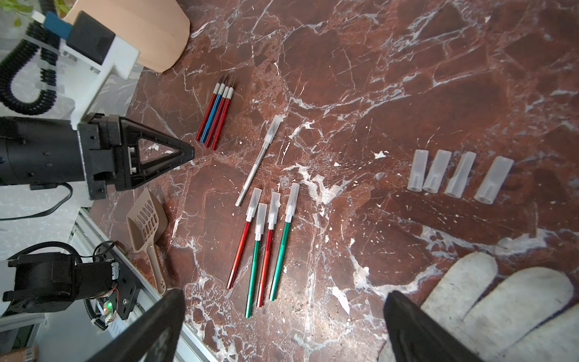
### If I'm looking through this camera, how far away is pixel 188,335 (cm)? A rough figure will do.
32 cm

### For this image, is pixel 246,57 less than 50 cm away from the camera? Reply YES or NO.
YES

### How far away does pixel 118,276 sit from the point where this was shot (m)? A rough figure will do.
0.43 m

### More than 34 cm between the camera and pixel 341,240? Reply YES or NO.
NO

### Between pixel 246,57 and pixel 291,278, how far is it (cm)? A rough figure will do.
37 cm

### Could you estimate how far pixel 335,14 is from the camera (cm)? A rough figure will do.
31 cm

